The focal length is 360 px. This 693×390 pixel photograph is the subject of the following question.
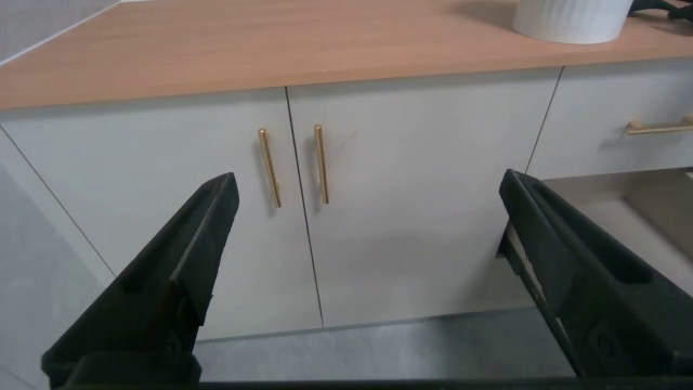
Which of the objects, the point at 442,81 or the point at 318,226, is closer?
the point at 442,81

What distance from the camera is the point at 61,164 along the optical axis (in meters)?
0.524

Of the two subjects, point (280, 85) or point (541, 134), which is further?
point (541, 134)

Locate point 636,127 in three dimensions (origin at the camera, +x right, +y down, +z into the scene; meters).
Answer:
(0.510, -0.131, 0.607)

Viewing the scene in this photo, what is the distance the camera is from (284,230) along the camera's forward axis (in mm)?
682

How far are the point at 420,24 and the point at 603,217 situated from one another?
62.6 cm

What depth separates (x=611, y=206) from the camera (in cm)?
84.9

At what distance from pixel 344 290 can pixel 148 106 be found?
22.50 inches

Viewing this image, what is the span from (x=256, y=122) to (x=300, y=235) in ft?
0.848

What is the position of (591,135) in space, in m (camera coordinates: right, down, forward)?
(0.438, -0.117, 0.618)

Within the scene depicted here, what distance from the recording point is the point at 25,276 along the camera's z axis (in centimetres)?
54.5

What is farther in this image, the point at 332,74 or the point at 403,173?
the point at 403,173

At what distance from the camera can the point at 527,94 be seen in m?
0.545

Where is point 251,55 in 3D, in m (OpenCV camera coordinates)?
(-0.146, -0.225, 0.537)

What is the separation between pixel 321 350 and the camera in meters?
1.016

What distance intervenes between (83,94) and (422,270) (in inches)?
27.87

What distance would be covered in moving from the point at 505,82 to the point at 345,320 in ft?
2.265

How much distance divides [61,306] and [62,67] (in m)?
0.404

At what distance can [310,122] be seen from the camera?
53.5 cm

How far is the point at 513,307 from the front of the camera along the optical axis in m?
0.993

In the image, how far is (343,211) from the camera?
2.192 feet
